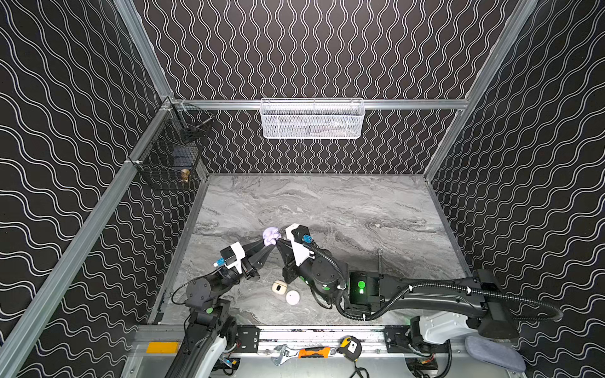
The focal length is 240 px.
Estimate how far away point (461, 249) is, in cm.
101.6
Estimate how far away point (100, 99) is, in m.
0.62
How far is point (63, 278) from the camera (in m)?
0.50
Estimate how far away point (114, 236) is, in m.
0.68
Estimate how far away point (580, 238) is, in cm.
56.5
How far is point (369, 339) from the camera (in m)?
0.77
